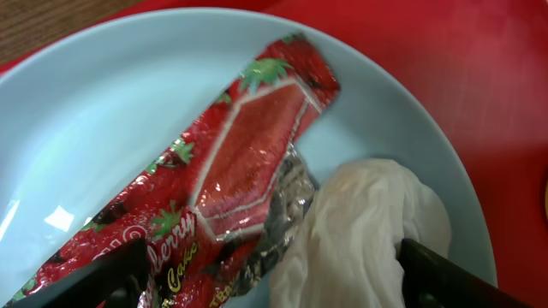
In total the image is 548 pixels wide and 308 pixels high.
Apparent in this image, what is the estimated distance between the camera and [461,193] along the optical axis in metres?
0.092

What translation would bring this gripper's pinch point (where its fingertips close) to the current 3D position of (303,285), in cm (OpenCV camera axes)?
(1.0, 0.7, -1.0)

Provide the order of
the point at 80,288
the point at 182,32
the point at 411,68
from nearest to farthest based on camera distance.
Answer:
the point at 80,288 → the point at 182,32 → the point at 411,68

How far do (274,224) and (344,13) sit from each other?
9.0 cm

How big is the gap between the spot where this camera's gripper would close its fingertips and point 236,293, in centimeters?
1.9

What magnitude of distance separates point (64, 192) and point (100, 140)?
0.022 metres

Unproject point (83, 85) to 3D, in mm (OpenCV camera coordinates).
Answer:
(-64, -23, 92)

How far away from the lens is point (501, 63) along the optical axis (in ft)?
0.394

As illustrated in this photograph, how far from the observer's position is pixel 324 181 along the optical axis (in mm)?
105

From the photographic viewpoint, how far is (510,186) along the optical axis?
0.117 metres

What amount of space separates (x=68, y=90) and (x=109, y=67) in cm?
1.5

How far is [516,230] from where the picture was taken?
0.116 meters

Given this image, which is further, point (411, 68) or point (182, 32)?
point (411, 68)

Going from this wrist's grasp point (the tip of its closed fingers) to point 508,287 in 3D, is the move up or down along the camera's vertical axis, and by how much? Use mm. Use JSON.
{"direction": "down", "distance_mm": 21}

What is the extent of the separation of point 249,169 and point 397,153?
0.177ft

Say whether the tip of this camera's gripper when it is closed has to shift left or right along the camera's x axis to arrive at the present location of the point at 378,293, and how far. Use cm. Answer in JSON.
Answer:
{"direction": "right", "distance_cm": 2.9}

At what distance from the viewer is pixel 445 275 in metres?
0.069

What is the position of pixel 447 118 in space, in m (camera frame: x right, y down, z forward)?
(0.073, -0.015, 0.116)

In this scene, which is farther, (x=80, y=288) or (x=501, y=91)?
(x=501, y=91)

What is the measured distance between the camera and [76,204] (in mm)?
97

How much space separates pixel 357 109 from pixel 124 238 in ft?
0.297

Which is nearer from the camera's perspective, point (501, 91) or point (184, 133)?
point (184, 133)

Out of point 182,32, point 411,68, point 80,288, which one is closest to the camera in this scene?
point 80,288

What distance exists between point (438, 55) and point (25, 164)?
0.533 ft

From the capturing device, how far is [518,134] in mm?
119

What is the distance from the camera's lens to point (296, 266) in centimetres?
8.8

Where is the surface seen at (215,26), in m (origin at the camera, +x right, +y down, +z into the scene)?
(-0.020, -0.043, 0.091)
